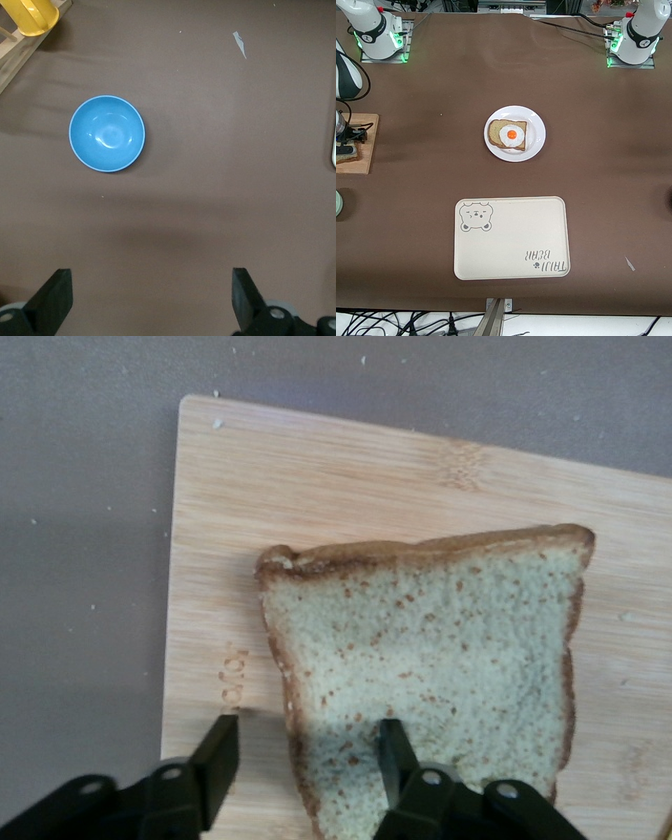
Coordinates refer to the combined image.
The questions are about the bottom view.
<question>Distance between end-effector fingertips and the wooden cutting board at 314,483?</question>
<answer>Roughly 0.099m.</answer>
